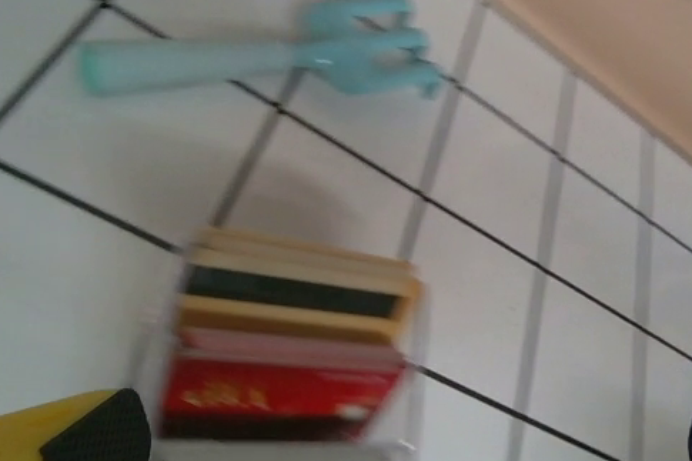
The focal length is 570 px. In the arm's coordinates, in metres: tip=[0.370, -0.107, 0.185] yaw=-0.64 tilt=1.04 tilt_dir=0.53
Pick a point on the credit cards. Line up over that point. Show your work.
Credit cards: at (283, 387)
Where the gripper would land: (213, 451)
Error right in the picture ≈ 0.022 m
Error up in the picture ≈ 0.023 m
Picture right, in the arm's axes = (cos(yaw), sin(yaw)) = (cos(-0.64), sin(-0.64)) = (0.802, -0.597)
Picture up, in the arm's axes = (-sin(yaw), cos(yaw)) = (0.597, 0.802)
Move = error right · picture right + error up · picture up = 0.022 · (0.802, -0.597) + 0.023 · (0.597, 0.802) = (0.031, 0.005) m
New position = tip + move = (0.370, -0.107) + (0.031, 0.005) = (0.401, -0.102) m
Distance to move = √(0.031² + 0.005²) = 0.031 m
Lined up before the move (within 0.02 m)? 0.031 ≥ 0.02, so no
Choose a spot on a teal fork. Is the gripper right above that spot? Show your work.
Teal fork: at (257, 59)
Where the gripper would land: (213, 451)
Error right in the picture ≈ 0.004 m
Error up in the picture ≈ 0.192 m
Picture right, in the arm's axes = (cos(yaw), sin(yaw)) = (cos(-0.64), sin(-0.64)) = (0.802, -0.597)
Picture up, in the arm's axes = (-sin(yaw), cos(yaw)) = (0.597, 0.802)
Move = error right · picture right + error up · picture up = 0.004 · (0.802, -0.597) + 0.192 · (0.597, 0.802) = (0.118, 0.152) m
New position = tip + move = (0.370, -0.107) + (0.118, 0.152) = (0.488, 0.045) m
Distance to move = √(0.118² + 0.152²) = 0.192 m
Lined up (within 0.02 m)? 0.192 ≥ 0.02, so no
